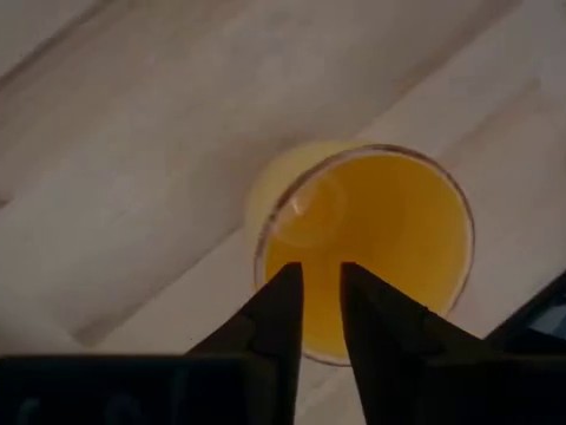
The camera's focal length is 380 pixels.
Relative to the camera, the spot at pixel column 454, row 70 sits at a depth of 244 mm.
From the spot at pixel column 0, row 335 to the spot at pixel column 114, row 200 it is 105 mm.
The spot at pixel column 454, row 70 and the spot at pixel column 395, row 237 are 129 mm apart.
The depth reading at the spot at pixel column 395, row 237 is 191 mm.
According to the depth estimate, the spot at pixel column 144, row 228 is 226 mm from the camera.
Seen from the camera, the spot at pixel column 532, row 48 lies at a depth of 252 mm.
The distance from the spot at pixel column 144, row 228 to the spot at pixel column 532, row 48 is 277 mm.
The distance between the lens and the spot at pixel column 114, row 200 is 218 mm.
